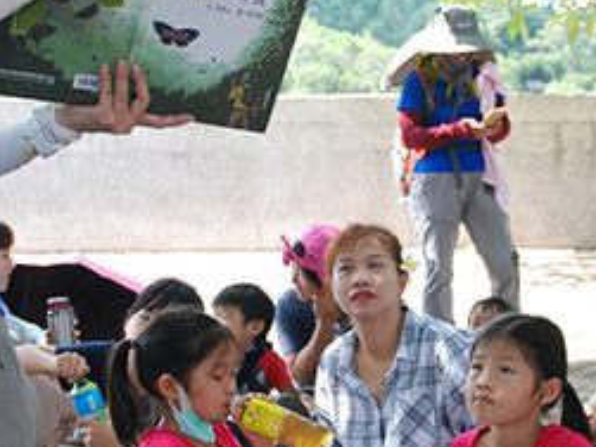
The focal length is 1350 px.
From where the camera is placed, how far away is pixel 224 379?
323 cm

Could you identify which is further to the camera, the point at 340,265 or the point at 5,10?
the point at 340,265

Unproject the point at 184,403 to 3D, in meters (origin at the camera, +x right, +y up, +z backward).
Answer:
(-0.27, -0.42, -3.24)

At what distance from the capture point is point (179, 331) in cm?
323

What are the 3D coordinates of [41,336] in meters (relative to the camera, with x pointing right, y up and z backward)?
(-1.04, -0.46, -5.70)

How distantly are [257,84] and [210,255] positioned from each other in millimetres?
8822

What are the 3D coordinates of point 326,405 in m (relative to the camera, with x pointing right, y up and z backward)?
(0.09, -0.57, -4.29)

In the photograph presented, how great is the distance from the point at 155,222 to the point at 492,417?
8935 mm

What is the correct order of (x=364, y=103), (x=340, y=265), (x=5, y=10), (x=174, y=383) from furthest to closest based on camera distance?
(x=364, y=103), (x=340, y=265), (x=174, y=383), (x=5, y=10)

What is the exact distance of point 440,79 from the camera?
6862mm

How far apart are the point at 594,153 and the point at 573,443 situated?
28.9 ft

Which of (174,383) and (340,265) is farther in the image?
(340,265)

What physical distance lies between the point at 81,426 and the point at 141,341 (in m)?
1.81

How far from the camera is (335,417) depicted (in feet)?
13.9

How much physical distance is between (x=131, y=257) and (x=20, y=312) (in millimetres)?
4973

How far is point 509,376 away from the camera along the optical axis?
2976mm

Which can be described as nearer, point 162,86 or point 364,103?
point 162,86

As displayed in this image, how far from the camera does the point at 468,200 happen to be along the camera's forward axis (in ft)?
22.4

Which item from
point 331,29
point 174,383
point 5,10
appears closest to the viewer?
point 5,10

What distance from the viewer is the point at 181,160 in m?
11.7

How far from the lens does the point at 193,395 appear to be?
321cm

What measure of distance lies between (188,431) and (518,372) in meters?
0.80

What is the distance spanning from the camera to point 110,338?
631 centimetres
